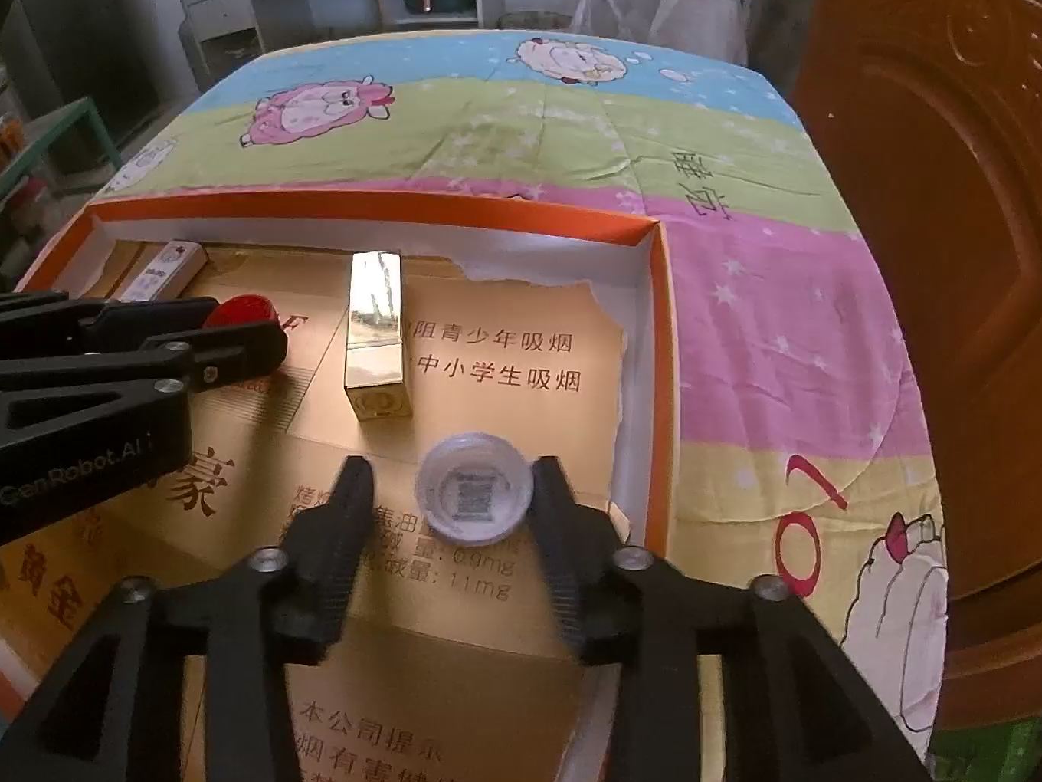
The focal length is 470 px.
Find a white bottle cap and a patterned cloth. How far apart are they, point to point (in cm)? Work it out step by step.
White bottle cap: pixel (474, 484), depth ≈ 12.4 cm
Patterned cloth: pixel (807, 477), depth ≈ 12.3 cm
Gap in the image plane ≈ 11.4 cm
Depth gap = 12.4 - 12.3 = 0.1 cm
Distance = √(gap in the image plane² + depth gap²) = √(11.4² + 0.1²) = 11.4 cm
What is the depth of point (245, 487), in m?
0.13
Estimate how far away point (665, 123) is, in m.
0.25
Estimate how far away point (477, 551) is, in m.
0.12
